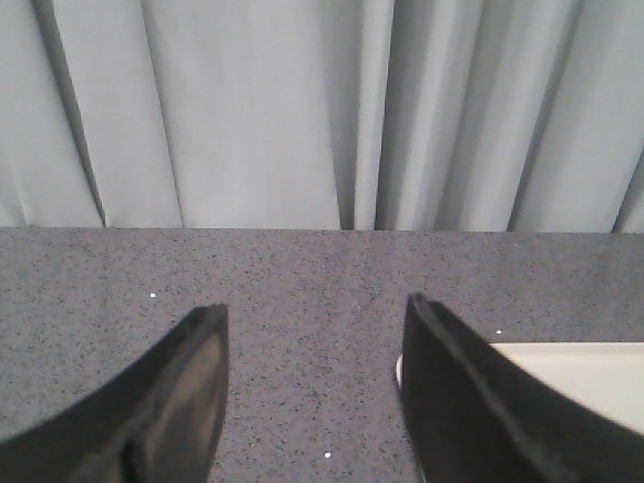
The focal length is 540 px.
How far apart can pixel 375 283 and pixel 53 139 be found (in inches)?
14.62

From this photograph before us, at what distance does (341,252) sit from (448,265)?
0.400 feet

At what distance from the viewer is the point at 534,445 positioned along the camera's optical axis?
0.226 ft

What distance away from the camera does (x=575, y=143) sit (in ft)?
2.136

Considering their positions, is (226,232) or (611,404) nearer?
(611,404)

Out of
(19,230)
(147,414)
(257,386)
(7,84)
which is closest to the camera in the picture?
(147,414)

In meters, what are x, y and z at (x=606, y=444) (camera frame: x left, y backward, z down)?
(-0.034, -0.068, 0.024)

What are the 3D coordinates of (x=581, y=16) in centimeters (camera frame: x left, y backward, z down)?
(-28.0, -58.2, -24.4)

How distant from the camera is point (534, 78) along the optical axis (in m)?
0.576

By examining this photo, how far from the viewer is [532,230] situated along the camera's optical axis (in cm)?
73.5

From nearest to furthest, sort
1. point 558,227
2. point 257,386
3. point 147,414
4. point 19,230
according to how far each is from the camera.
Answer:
1. point 147,414
2. point 257,386
3. point 19,230
4. point 558,227

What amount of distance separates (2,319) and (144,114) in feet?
0.778

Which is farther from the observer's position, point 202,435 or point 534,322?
point 534,322

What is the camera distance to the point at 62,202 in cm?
61.4

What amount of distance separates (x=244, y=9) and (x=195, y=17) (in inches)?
2.01

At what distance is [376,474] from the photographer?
409mm

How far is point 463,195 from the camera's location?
69.2 centimetres

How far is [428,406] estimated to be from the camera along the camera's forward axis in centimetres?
10.5

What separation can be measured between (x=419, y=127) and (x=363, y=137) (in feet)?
0.221

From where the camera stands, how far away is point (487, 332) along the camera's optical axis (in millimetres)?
536

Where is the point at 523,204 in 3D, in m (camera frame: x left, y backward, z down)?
(-0.267, -0.723, -0.049)

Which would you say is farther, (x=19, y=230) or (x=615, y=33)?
(x=19, y=230)

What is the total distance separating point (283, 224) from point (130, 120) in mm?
210
